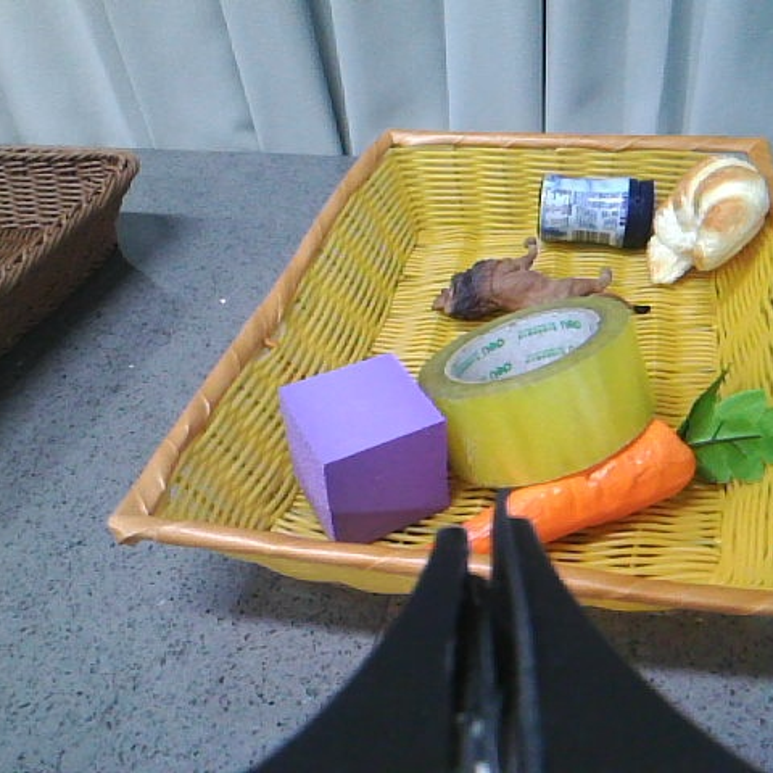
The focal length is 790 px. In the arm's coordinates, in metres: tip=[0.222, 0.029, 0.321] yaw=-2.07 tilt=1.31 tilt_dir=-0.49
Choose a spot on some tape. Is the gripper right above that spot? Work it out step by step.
Tape: pixel (543, 390)
Where the gripper would land: below the picture
Offset right in the picture ~ 0.019 m
Offset up in the picture ~ 0.196 m
Picture right, in the arm's axes = (cos(yaw), sin(yaw)) = (cos(-2.07), sin(-2.07)) = (-0.479, -0.878)
Picture up, in the arm's axes = (-sin(yaw), cos(yaw)) = (0.878, -0.479)
Move = offset right * picture right + offset up * picture up = 0.019 * (-0.479, -0.878) + 0.196 * (0.878, -0.479) = (0.163, -0.111) m
Goal = tip + move = (0.222, 0.029) + (0.163, -0.111) = (0.385, -0.082) m
Length of the move = sqrt(0.163**2 + (-0.111)**2) = 0.197 m
Lined up (within 0.02 m)? 0.197 >= 0.02, so no
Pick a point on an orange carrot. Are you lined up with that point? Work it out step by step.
Orange carrot: pixel (654, 467)
Where the gripper would land: below the picture
Offset right in the picture ~ 0.068 m
Offset up in the picture ~ 0.190 m
Picture right, in the arm's axes = (cos(yaw), sin(yaw)) = (cos(-2.07), sin(-2.07)) = (-0.479, -0.878)
Picture up, in the arm's axes = (-sin(yaw), cos(yaw)) = (0.878, -0.479)
Move = offset right * picture right + offset up * picture up = 0.068 * (-0.479, -0.878) + 0.190 * (0.878, -0.479) = (0.134, -0.151) m
Goal = tip + move = (0.222, 0.029) + (0.134, -0.151) = (0.356, -0.122) m
Length of the move = sqrt(0.134**2 + (-0.151)**2) = 0.202 m
Lined up (within 0.02 m)? 0.202 >= 0.02, so no
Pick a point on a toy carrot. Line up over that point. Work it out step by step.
Toy carrot: pixel (725, 442)
Where the gripper would land: below the picture
Offset right in the picture ~ 0.107 m
Offset up in the picture ~ 0.213 m
Picture right, in the arm's axes = (cos(yaw), sin(yaw)) = (cos(-2.07), sin(-2.07)) = (-0.479, -0.878)
Picture up, in the arm's axes = (-sin(yaw), cos(yaw)) = (0.878, -0.479)
Move = offset right * picture right + offset up * picture up = 0.107 * (-0.479, -0.878) + 0.213 * (0.878, -0.479) = (0.136, -0.196) m
Goal = tip + move = (0.222, 0.029) + (0.136, -0.196) = (0.358, -0.167) m
Length of the move = sqrt(0.136**2 + (-0.196)**2) = 0.239 m
Lined up before moving (within 0.02 m)? 0.239 >= 0.02, so no
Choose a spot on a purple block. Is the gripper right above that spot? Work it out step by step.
Purple block: pixel (367, 435)
Where the gripper would land: below the picture
Offset right in the picture ~ -0.055 m
Offset up in the picture ~ 0.178 m
Picture right, in the arm's axes = (cos(yaw), sin(yaw)) = (cos(-2.07), sin(-2.07)) = (-0.479, -0.878)
Picture up, in the arm's axes = (-sin(yaw), cos(yaw)) = (0.878, -0.479)
Move = offset right * picture right + offset up * picture up = -0.055 * (-0.479, -0.878) + 0.178 * (0.878, -0.479) = (0.183, -0.037) m
Goal = tip + move = (0.222, 0.029) + (0.183, -0.037) = (0.405, -0.008) m
Length of the move = sqrt(0.183**2 + (-0.037)**2) = 0.187 m
Lined up (within 0.02 m)? 0.187 >= 0.02, so no
